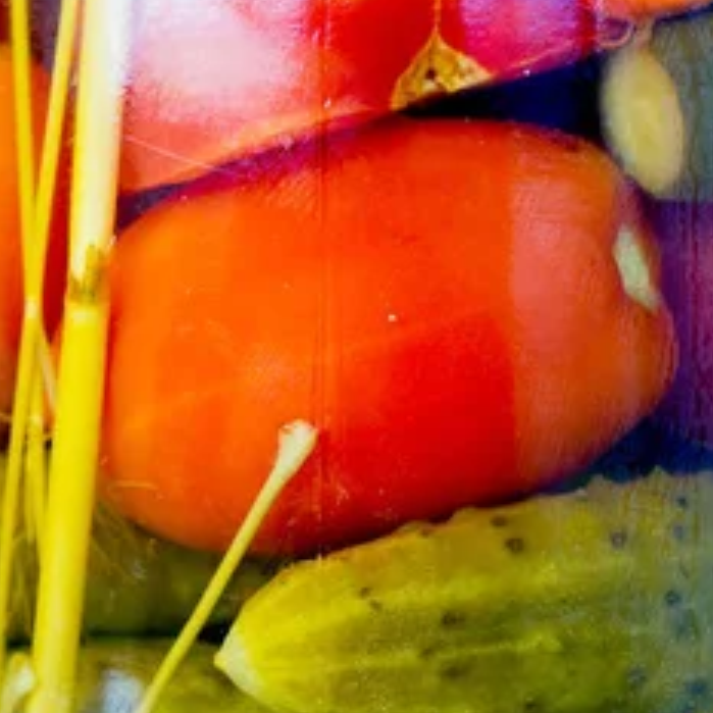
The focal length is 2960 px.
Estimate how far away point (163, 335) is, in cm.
35.9
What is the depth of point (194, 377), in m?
0.36
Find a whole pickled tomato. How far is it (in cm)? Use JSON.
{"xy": [325, 1], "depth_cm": 35.5}
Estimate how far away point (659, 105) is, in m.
0.36
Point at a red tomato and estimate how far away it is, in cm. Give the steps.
Position in the image: (380, 332)
Opposite edges: (111, 411), (656, 258)
Apparent size = sqrt((656 - 111)^2 + (411 - 258)^2) = 566 px
Real size ≈ 6.7 cm
Distance from the camera = focal length * real size / apparent size = 2960 * 6.7 / 566 = 35.0 cm
